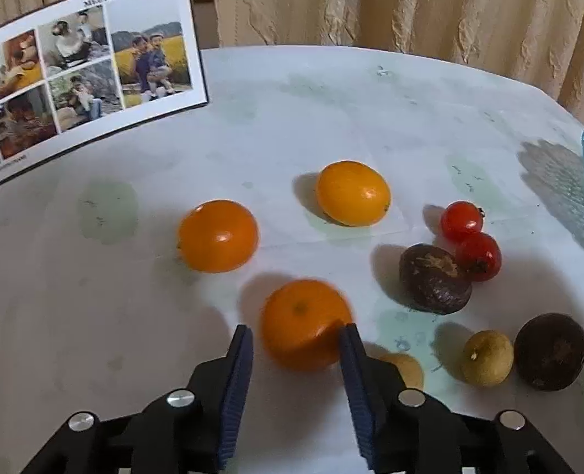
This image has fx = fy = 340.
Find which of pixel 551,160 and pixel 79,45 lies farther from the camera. Pixel 551,160.
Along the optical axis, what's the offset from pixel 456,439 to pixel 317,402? 7.2 centimeters.
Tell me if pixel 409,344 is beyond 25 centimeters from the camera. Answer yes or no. No.
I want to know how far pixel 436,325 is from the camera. 15.8 centimeters.
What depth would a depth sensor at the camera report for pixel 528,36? 56.1 centimeters.
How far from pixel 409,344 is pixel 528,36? 85.1 centimeters.
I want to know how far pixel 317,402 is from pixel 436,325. 7.3 centimeters.
